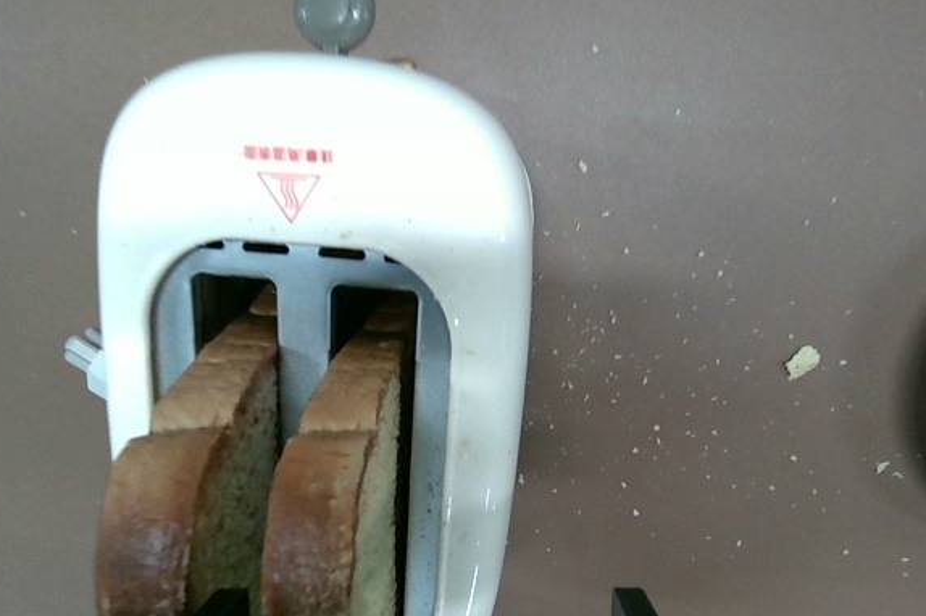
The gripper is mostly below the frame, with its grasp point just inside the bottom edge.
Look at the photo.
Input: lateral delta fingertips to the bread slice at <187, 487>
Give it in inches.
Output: 2.0 left
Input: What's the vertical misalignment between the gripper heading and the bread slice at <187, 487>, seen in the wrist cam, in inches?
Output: 1.5 up
